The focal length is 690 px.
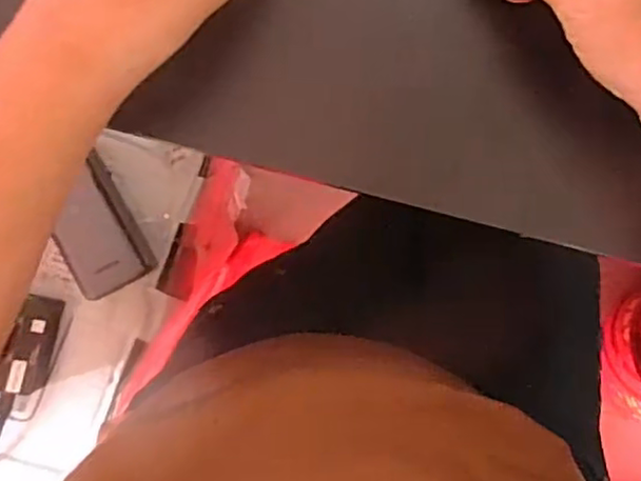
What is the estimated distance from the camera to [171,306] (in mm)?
643

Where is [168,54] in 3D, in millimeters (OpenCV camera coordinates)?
(-60, -77, 287)

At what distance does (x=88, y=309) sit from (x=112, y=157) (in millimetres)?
137

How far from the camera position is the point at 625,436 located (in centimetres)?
103.4

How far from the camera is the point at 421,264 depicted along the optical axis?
1.674ft

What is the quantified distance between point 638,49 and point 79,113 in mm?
233

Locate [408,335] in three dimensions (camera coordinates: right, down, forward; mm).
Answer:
(68, 70, 513)

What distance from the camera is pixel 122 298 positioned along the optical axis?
64.1 centimetres

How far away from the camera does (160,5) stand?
0.273 meters

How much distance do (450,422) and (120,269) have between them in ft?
1.072

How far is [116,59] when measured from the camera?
0.902ft

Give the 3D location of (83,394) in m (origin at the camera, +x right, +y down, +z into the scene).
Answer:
(-0.203, 0.133, 0.645)

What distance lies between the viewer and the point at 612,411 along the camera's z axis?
1053mm

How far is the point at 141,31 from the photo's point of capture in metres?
0.274

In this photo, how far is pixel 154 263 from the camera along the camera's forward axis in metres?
0.636
